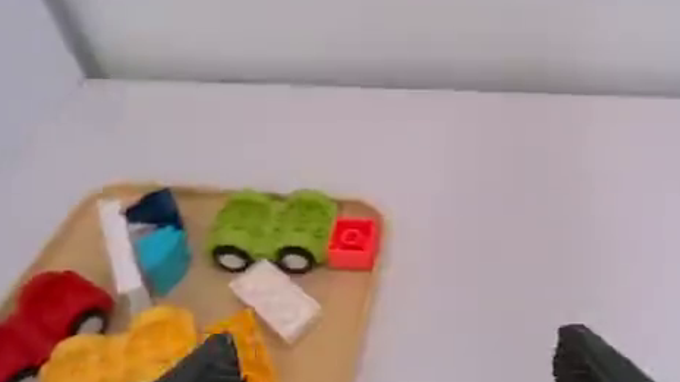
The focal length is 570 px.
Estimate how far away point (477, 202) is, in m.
0.461
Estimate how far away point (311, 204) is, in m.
0.438
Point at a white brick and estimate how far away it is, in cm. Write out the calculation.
Location: (277, 300)
Edge pixels: (258, 317), (292, 281)
Size in the image = sqrt((292 - 258)^2 + (317 - 281)^2) = 50 px
Physical size: about 3.2 cm
Distance from the camera = focal length * physical size / size in the image = 570 * 3.2 / 50 = 36.5 cm
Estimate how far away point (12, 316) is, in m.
0.380
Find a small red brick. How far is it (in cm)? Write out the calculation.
Location: (352, 242)
Edge pixels: (353, 217), (353, 270)
Size in the image = 270 - 217 = 53 px
Physical size: about 3.9 cm
Distance from the camera = focal length * physical size / size in the image = 570 * 3.9 / 53 = 41.9 cm
